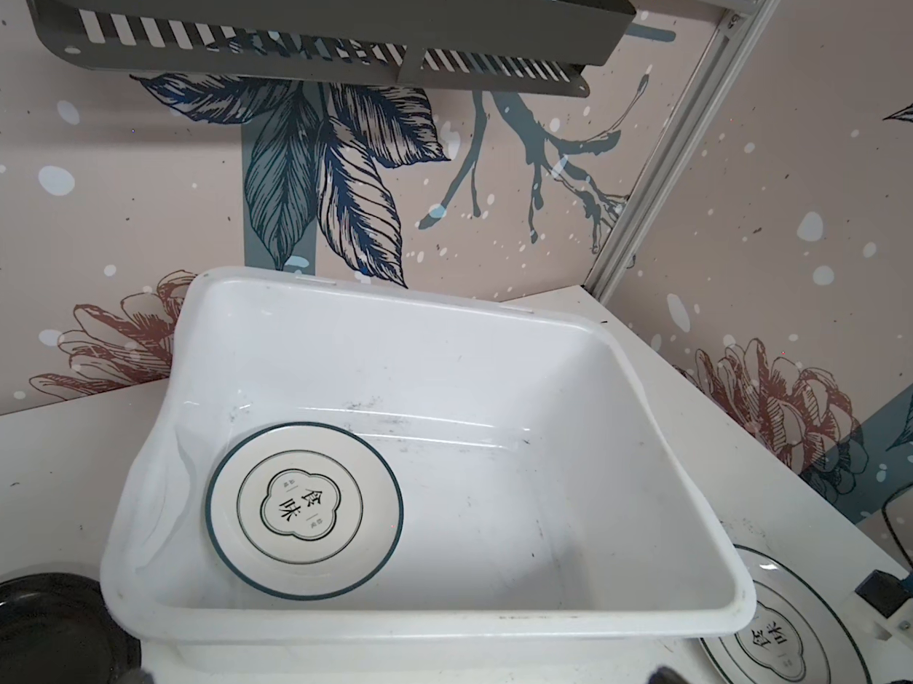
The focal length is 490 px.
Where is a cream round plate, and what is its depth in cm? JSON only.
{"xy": [306, 510], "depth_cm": 46.6}
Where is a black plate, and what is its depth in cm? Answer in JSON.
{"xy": [24, 653], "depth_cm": 34.6}
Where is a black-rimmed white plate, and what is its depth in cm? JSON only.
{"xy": [791, 662], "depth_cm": 48.2}
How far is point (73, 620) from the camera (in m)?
0.36
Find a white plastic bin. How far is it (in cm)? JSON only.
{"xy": [563, 538], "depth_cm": 51.4}
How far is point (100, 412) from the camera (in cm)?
49.8
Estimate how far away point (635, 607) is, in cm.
42.6
